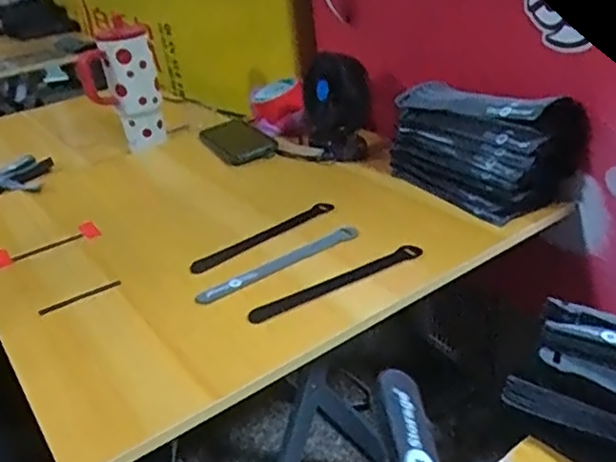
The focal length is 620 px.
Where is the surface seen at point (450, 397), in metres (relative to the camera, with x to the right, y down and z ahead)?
(0.281, 0.329, 1.222)

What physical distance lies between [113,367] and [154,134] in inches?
32.35

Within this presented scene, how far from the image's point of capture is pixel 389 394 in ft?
0.890

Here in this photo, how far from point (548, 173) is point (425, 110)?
0.200 meters

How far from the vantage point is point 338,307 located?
638 mm

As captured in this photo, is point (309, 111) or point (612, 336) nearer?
point (612, 336)

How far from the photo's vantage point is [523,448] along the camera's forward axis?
478 mm

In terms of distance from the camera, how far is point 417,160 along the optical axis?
895 millimetres

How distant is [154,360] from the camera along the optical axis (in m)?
0.627

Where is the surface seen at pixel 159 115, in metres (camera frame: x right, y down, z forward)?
(-0.323, -0.251, 1.352)

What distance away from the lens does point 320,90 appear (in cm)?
103.6

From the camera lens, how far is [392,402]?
267mm

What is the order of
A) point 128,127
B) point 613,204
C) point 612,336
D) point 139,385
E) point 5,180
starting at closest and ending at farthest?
1. point 612,336
2. point 139,385
3. point 613,204
4. point 5,180
5. point 128,127

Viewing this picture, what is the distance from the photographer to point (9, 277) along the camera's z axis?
0.775 meters

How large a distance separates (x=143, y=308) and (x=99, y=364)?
7.7 centimetres

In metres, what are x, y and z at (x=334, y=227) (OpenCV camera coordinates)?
(0.033, -0.005, 0.784)

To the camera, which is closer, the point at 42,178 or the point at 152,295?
the point at 152,295

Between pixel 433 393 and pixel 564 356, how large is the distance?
0.809 metres

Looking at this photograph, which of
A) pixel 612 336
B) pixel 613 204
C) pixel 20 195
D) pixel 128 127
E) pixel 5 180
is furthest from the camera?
pixel 128 127

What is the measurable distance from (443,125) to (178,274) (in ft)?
1.354

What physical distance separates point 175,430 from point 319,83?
2.267 ft

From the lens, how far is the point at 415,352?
123.2 cm

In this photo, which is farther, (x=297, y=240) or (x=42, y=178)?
(x=42, y=178)
